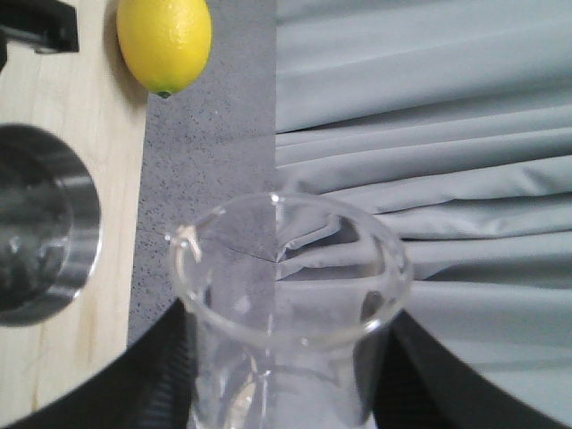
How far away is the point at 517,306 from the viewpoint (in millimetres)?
542

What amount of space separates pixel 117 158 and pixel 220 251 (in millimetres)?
235

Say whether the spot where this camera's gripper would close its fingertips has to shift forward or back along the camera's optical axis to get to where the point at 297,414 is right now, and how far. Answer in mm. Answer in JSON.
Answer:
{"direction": "back", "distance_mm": 30}

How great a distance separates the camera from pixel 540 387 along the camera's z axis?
54.7cm

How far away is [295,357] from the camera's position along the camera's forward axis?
0.251 ft

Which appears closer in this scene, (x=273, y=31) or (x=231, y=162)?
(x=231, y=162)

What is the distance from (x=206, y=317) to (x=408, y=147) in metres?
0.557

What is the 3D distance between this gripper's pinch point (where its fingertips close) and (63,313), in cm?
19.4

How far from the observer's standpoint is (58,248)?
0.394ft

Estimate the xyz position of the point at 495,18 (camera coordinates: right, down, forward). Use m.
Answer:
(0.301, -0.272, 0.644)

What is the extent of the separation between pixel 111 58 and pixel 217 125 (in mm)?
198

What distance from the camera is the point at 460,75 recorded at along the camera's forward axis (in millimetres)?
611

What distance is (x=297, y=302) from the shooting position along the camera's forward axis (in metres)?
0.133

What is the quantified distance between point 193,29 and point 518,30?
487mm

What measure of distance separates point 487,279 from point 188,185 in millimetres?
397

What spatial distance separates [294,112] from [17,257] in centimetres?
60.1

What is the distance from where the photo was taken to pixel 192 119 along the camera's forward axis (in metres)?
0.447

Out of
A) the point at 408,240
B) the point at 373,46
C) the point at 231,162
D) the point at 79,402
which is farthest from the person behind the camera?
the point at 373,46

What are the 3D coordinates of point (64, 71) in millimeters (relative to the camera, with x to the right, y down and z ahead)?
(-136, -81, 268)

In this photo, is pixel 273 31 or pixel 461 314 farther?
pixel 273 31

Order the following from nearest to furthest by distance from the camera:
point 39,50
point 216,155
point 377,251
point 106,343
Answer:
point 377,251, point 39,50, point 106,343, point 216,155

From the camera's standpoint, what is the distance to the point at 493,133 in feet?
1.888

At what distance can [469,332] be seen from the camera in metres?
0.572

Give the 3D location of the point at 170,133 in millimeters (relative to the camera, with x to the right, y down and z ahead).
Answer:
(-111, -66, 408)

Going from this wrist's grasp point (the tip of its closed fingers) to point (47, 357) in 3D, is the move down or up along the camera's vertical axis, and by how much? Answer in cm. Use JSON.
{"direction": "down", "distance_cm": 5.2}

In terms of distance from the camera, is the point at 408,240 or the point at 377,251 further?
the point at 408,240

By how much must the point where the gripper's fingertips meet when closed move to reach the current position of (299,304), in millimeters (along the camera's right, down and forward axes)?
(3, -2, 15)
